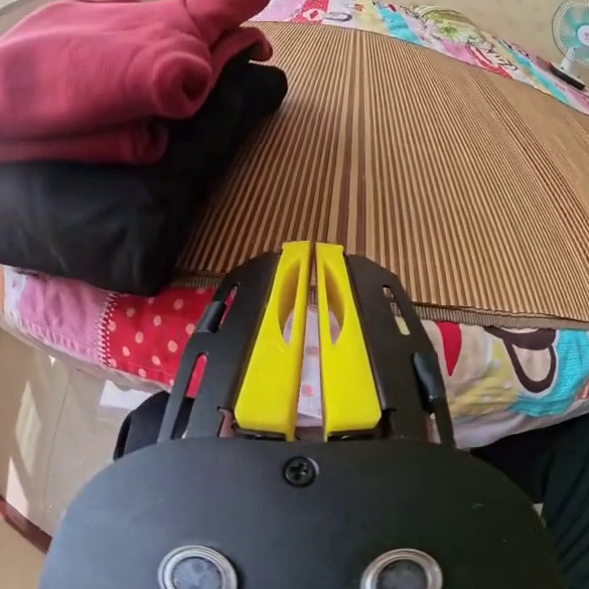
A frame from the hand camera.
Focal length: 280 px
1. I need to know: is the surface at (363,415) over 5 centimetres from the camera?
yes
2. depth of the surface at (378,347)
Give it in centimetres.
Roughly 8.1 centimetres from the viewpoint.
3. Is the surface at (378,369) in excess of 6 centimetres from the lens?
yes
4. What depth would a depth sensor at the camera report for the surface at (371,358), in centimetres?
About 7.9 centimetres.
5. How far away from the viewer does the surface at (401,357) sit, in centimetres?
The camera is 7.8 centimetres from the surface at (401,357).
